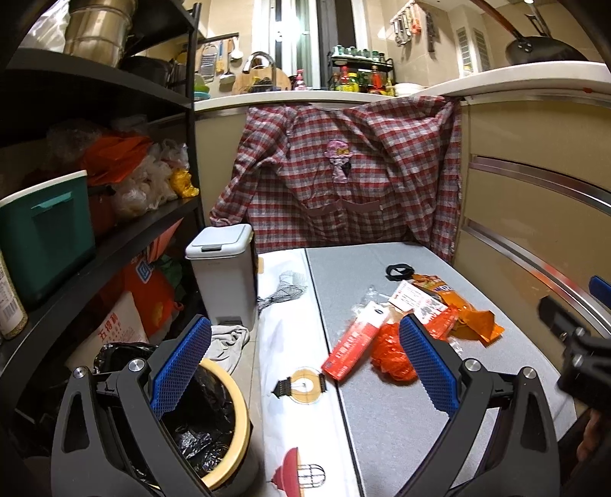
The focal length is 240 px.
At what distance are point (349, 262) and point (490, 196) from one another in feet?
1.36

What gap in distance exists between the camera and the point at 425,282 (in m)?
0.45

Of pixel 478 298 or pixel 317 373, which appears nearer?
pixel 317 373

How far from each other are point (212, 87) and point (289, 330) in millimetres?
1439

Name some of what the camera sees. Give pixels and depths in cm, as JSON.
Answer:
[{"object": "open bin", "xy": [225, 424], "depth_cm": 27.3}, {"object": "plaid shirt", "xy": [343, 179], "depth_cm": 78.3}, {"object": "white patterned cloth", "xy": [290, 344], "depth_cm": 36.5}, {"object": "white lidded bin", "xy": [225, 275], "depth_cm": 69.7}, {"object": "red box", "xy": [353, 346], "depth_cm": 29.6}]

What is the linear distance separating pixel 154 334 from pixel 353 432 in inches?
23.09

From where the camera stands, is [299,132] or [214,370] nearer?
[214,370]

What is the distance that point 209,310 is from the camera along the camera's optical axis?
2.478 ft

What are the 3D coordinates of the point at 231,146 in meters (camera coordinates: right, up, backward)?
(-0.274, 0.373, -0.770)

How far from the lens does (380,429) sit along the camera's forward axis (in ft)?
0.70

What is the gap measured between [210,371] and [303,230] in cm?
66.4

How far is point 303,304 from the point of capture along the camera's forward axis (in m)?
0.46

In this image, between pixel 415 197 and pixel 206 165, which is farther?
pixel 206 165

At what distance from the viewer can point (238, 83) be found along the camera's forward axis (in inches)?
43.06

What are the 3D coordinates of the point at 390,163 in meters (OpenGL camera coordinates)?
(0.254, 0.256, -0.644)

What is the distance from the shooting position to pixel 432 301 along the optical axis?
13.45 inches

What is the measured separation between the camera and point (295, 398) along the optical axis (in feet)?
0.87

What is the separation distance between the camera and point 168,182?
72.1cm
